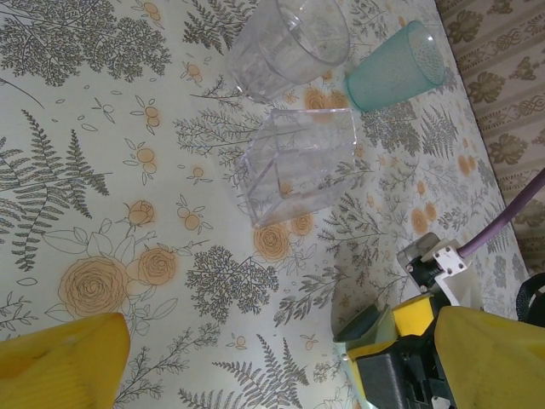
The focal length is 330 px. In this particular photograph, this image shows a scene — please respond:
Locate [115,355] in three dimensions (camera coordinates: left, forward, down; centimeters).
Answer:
(4.3, 8.9, 4.1)

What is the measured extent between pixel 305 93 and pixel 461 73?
552 millimetres

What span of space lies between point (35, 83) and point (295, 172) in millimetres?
221

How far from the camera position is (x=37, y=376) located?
62mm

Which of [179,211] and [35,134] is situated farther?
[179,211]

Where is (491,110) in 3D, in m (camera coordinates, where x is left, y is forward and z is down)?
(-0.466, 0.708, -0.204)

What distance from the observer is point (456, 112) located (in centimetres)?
63.3

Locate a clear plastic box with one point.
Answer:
(298, 166)

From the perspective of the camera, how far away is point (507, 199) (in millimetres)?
723

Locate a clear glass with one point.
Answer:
(289, 43)

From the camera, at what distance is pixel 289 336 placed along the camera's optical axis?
29.3 centimetres

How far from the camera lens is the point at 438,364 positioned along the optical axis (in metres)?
0.238

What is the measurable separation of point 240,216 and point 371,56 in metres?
0.254

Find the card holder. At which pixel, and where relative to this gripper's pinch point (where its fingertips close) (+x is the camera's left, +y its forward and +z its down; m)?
(364, 324), offset (-0.087, 0.233, 0.083)

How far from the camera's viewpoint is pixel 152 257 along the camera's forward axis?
0.236m

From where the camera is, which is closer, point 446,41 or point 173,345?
point 173,345

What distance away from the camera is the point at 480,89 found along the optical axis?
0.716 meters

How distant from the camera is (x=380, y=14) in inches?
20.90

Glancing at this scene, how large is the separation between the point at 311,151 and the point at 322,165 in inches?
0.87
